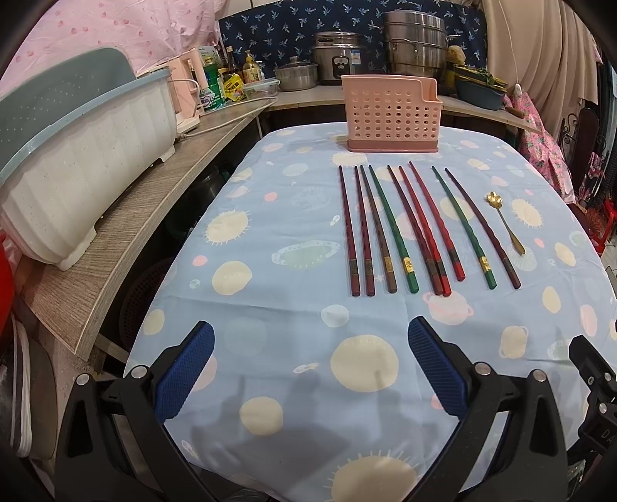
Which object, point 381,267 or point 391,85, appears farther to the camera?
point 391,85

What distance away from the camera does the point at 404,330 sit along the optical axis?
0.183 meters

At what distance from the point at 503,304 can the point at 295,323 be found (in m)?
0.209

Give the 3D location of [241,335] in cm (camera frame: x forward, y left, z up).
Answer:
(20.1, 6.2, -7.7)

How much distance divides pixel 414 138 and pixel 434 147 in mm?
50

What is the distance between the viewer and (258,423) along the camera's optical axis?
14.3 cm

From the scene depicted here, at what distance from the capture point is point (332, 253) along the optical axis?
254mm

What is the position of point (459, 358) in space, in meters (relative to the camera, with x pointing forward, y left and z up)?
(0.071, -0.057, -0.041)

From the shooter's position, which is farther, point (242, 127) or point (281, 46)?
point (281, 46)

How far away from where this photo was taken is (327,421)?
14.1cm

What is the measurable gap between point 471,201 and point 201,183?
60.0 cm

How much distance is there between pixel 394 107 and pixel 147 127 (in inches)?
16.74

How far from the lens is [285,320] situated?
20.7cm

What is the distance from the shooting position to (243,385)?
16.7 centimetres

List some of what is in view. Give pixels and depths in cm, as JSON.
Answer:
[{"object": "rice cooker", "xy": [339, 58], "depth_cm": 73.3}, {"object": "pink perforated utensil holder", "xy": [390, 114], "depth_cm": 35.3}, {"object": "blue patterned tablecloth", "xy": [293, 294], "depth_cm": 22.6}, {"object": "wooden counter", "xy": [154, 201], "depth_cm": 27.1}, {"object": "small gold flower-bowl spoon", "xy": [507, 222], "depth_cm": 24.3}]

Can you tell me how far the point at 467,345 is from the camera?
15.9 centimetres

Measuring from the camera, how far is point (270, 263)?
25.6 centimetres

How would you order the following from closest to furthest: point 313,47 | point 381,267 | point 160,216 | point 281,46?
point 381,267 < point 160,216 < point 313,47 < point 281,46
